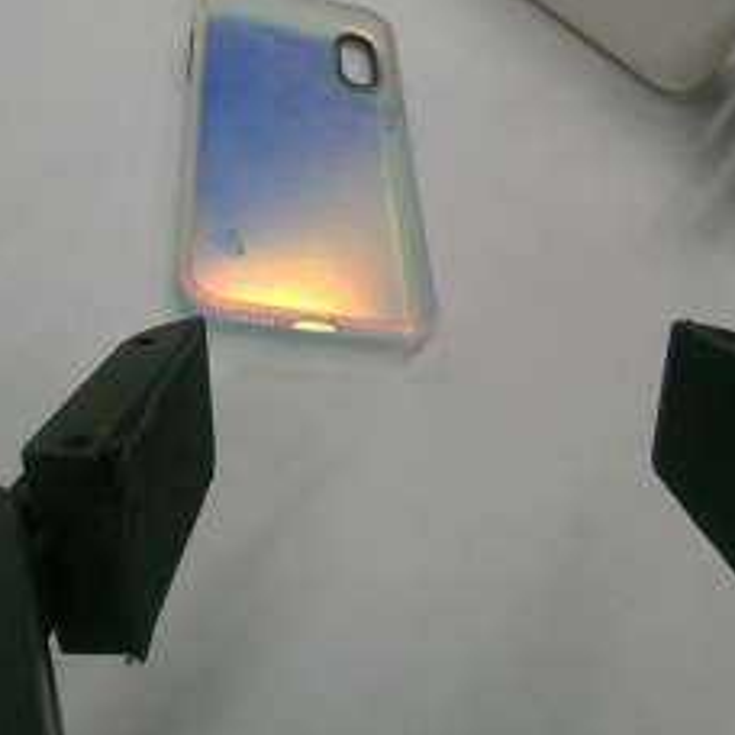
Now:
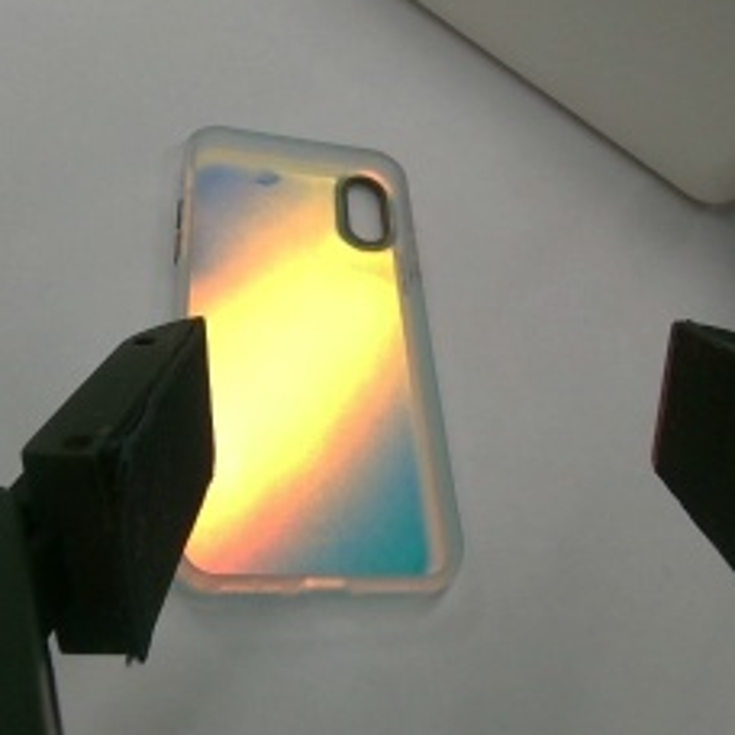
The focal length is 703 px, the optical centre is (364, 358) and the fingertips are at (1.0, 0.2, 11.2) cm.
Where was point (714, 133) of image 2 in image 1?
[672, 19]
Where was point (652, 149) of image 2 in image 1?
[617, 39]
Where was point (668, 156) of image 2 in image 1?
[632, 45]
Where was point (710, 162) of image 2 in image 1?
[669, 48]
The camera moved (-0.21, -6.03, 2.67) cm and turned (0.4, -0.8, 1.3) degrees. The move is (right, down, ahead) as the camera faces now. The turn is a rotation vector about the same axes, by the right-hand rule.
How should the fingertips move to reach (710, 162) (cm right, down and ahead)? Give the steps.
In image 1: (669, 48)
Lens distortion: small
Corrected for the turn = (669, 48) rotated by (-0.4, 0.8, -1.3) degrees = (673, 45)
Parallax in y = 45 - 162 = -117 px
Pixels from centre = 45 - 358 = -313 px
Depth = (focal length * move down - pixels from centre * move ahead) / parallax = (703 * (-6.03) - (-313) * 2.67) / (-117) = (-4239.09 - (-835.71)) / (-117) = -3403.38 / (-117) = 29.1 cm
Right of the camera: about 14.5 cm
Down from the camera: about -8.2 cm
Offset = (right, down, depth) - fingertips = (14.5, -8.2, 29.1) - (1.0, 0.2, 11.2) = (13.5, -8.4, 17.9) cm
Would the fingertips close on that exact spot? no
